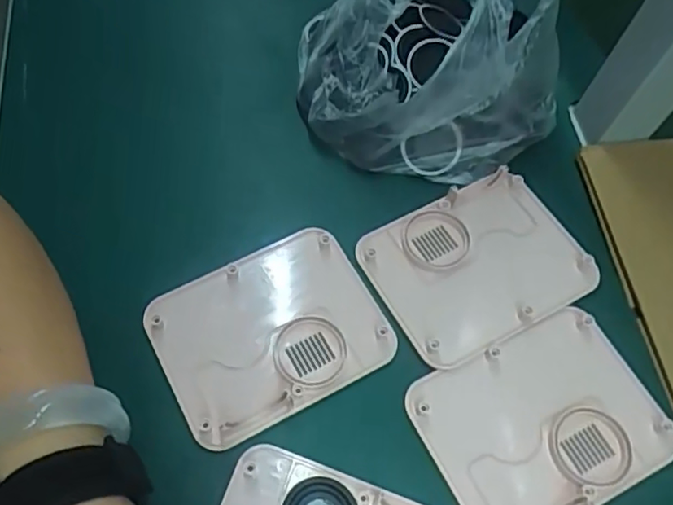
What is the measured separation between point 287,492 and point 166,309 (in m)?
0.123

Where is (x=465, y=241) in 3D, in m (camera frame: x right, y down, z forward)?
(0.080, -0.007, 0.389)

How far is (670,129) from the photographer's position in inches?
16.82

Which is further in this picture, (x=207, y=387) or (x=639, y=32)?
(x=639, y=32)

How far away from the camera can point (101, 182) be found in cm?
70.9

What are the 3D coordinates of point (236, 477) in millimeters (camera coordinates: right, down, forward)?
(-52, 116, 316)

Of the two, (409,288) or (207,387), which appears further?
(409,288)

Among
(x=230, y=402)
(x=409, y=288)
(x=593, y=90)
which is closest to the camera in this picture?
(x=230, y=402)

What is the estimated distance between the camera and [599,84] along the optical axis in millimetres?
426

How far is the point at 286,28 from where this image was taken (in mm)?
542

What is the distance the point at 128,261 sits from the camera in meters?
0.733

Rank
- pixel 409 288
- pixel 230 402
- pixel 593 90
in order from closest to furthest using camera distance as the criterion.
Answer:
pixel 230 402
pixel 409 288
pixel 593 90

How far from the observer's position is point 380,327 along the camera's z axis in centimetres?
35.8

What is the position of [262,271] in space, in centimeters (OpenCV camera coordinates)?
(-4.5, 1.2, 37.3)

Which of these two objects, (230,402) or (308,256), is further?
(308,256)

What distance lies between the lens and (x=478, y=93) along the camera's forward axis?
1.197 feet

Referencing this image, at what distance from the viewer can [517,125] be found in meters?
0.397

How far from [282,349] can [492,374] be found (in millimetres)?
120

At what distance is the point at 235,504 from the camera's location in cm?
31.2

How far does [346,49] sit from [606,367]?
0.844 feet

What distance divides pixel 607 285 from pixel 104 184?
1.805 ft

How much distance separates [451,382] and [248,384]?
11.3 centimetres

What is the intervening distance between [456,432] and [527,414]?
1.64 inches
